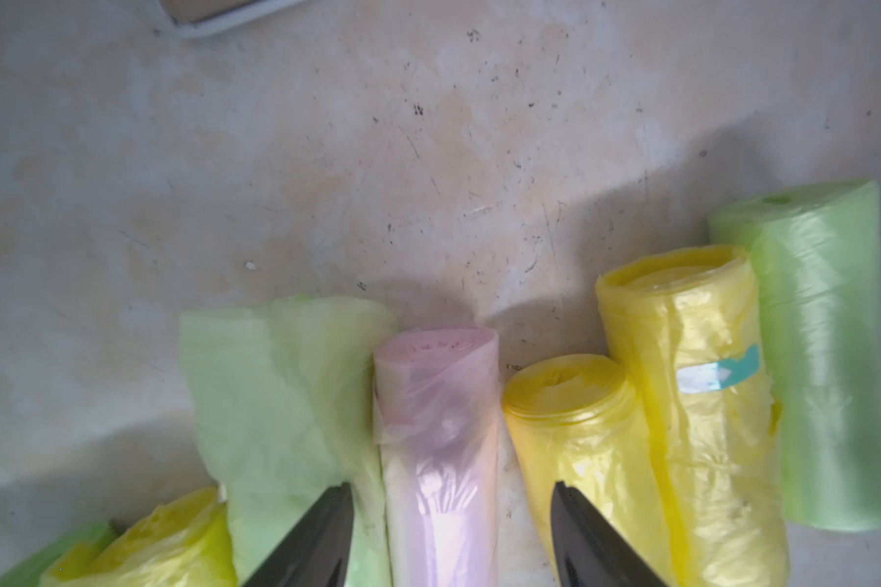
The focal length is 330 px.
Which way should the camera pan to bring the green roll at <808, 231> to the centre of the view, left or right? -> right
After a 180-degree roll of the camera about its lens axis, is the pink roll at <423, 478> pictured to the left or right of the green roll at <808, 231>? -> right
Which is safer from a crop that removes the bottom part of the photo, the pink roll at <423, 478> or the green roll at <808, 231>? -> the green roll
